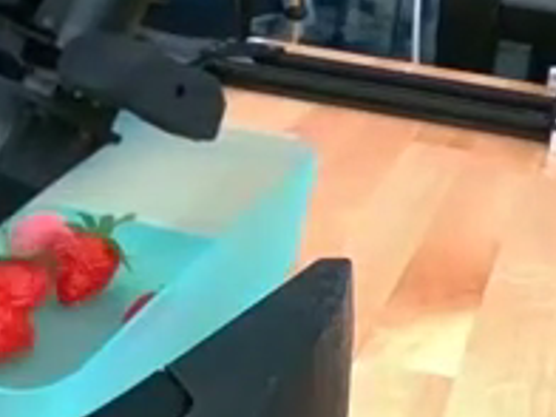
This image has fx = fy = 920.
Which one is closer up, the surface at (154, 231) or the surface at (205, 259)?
the surface at (205, 259)

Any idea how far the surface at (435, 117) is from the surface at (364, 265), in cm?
28.8 cm

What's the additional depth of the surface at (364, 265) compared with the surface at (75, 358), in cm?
9.3 cm

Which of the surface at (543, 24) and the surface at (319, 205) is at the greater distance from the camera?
the surface at (543, 24)

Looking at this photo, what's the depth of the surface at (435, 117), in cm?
78.7 cm

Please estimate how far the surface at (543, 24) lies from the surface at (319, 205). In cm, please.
57.2 cm

